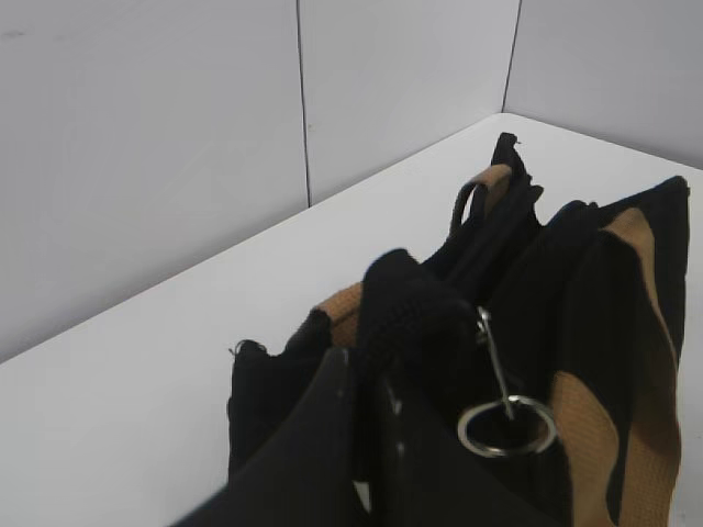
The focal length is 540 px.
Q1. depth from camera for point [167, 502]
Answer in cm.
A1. Estimated at 33.7 cm.

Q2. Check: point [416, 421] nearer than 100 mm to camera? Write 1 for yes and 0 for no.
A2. 1

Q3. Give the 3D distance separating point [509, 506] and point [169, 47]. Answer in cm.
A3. Somewhere around 46.6 cm.

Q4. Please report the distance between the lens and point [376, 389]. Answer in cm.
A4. Point [376, 389] sits about 9.8 cm away.

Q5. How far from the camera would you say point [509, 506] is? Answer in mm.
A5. 65 mm from the camera.

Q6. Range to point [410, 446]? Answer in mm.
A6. I'd say 79 mm.

